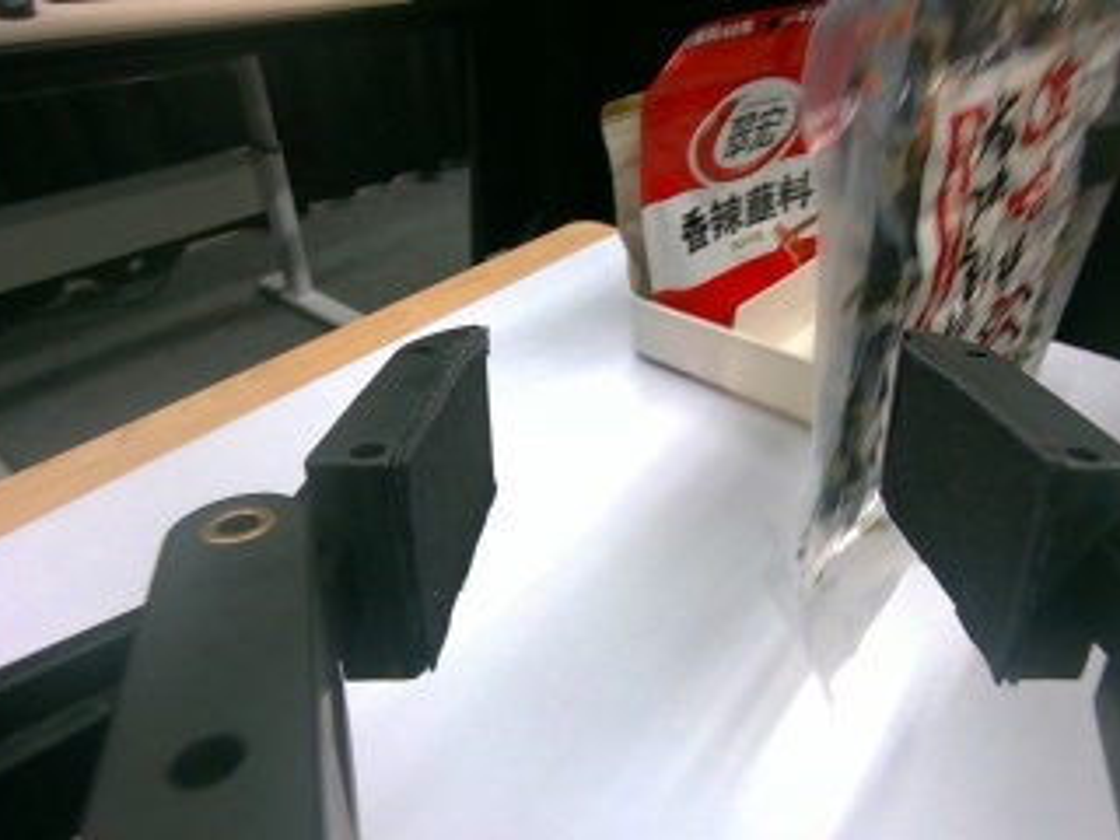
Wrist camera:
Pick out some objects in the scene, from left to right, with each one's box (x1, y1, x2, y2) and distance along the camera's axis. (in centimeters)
- white shallow box: [630, 262, 816, 424], 45.8 cm
- red seasoning packet: [640, 4, 822, 326], 46.7 cm

